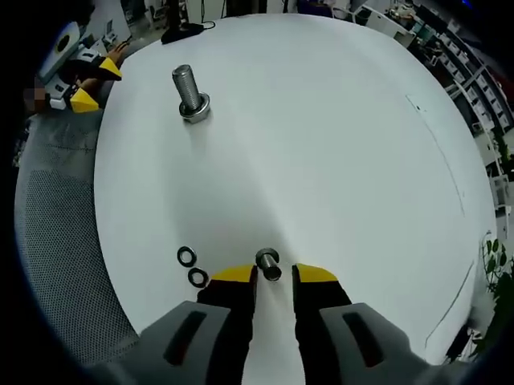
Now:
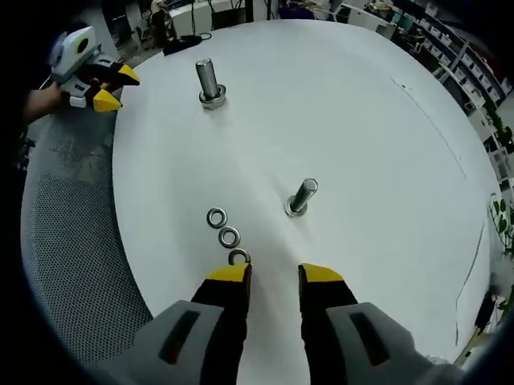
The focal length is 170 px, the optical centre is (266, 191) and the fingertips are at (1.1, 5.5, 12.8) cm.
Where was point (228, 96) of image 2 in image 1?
[213, 107]
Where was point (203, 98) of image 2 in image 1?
[183, 110]
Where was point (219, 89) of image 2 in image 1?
[203, 99]
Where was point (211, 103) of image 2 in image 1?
[192, 116]
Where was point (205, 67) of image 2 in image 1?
[183, 76]
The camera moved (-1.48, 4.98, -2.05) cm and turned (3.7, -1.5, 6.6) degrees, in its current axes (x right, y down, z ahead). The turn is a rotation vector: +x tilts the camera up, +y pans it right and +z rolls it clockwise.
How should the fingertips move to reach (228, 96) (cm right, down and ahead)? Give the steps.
Same point in image 1: (213, 107)
Lens distortion: too large to triangulate
Depth ~ 20.5 cm
Right of the camera ~ -5.3 cm
Down from the camera ~ -13.1 cm
From the fingertips = (right, down, depth) - fingertips = (-5.3, -13.1, 20.5) - (1.1, 5.5, 12.8) = (-6.4, -18.6, 7.7) cm
Between the fingers? no
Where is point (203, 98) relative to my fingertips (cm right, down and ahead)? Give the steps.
Same point in image 1: (183, 110)
Lens distortion: too large to triangulate
Depth ~ 18.2 cm
Right of the camera ~ -8.0 cm
Down from the camera ~ -11.9 cm
From the fingertips = (right, down, depth) - fingertips = (-8.0, -11.9, 18.2) - (1.1, 5.5, 12.8) = (-9.1, -17.4, 5.4) cm
Between the fingers? no
